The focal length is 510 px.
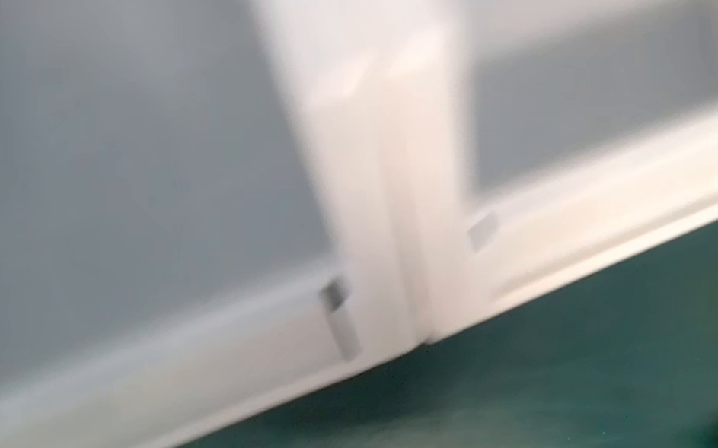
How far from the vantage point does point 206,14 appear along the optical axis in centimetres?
13.9

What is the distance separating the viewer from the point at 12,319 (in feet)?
0.432

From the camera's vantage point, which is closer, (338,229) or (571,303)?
(338,229)

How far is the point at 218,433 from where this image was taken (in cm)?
13.5

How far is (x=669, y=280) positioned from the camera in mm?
137

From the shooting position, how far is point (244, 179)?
13.7 centimetres

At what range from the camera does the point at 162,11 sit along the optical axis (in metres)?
0.139

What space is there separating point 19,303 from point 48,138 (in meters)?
0.038

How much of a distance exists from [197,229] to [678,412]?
14.3 cm

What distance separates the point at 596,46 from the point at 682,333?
8.0 centimetres

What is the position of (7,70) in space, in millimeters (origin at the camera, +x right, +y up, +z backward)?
(-83, 34, -136)

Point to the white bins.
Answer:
(634,178)

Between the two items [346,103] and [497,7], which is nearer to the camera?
[346,103]

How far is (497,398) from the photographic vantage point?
136mm

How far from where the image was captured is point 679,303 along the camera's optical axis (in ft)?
0.450

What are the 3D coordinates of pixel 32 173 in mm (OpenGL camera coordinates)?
(-78, 11, -135)

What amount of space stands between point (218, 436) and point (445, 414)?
0.061 meters
